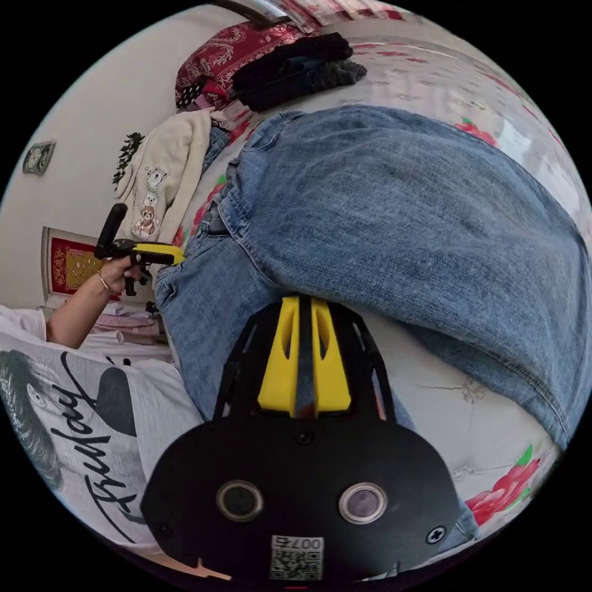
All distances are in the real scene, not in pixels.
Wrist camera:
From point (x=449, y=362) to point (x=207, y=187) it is 66.3 centimeters.
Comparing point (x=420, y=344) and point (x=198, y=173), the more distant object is point (x=198, y=173).
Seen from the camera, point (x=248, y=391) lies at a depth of 6.3 centimeters.
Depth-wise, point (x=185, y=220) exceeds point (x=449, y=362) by 33.8 centimeters.
